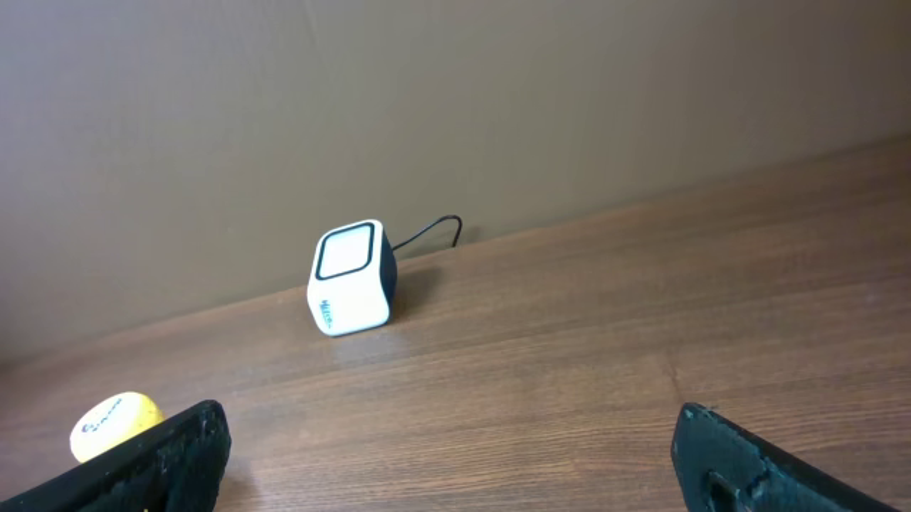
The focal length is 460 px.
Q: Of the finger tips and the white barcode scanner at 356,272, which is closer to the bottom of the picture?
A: the finger tips
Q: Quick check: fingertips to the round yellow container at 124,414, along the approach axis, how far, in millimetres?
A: 185 mm
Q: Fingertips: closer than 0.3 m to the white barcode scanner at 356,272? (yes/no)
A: no
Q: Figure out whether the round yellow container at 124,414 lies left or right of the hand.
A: left
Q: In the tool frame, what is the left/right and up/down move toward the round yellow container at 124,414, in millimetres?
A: 243 mm left; 177 mm down
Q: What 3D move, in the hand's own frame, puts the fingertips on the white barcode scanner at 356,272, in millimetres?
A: 107 mm left; 159 mm down; 384 mm forward
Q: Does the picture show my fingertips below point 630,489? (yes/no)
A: no
